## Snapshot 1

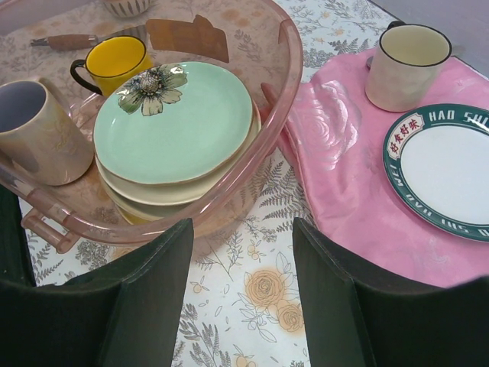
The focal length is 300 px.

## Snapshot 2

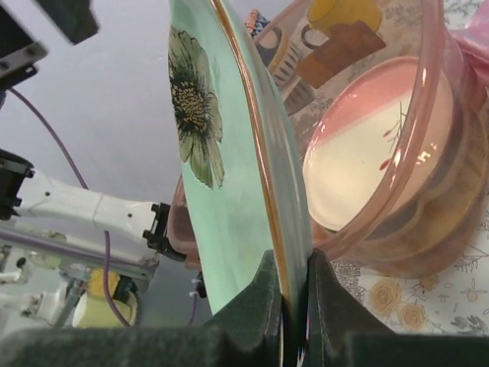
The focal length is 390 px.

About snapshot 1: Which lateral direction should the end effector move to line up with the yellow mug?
left

